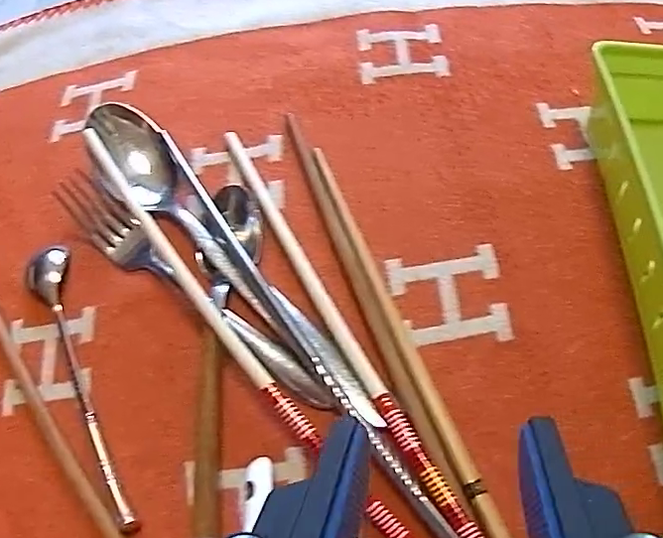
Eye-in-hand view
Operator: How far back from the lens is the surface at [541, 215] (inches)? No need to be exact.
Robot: The depth is 12 inches.
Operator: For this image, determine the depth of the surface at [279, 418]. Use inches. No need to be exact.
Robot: The depth is 10 inches.
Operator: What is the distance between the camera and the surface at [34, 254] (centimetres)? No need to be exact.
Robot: Close to 32 centimetres.
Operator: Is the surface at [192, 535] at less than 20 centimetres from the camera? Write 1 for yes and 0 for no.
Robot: 0
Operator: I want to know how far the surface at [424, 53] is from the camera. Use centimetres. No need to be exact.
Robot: Maybe 37 centimetres.
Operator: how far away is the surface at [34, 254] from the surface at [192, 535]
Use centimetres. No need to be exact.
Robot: Looks like 18 centimetres.
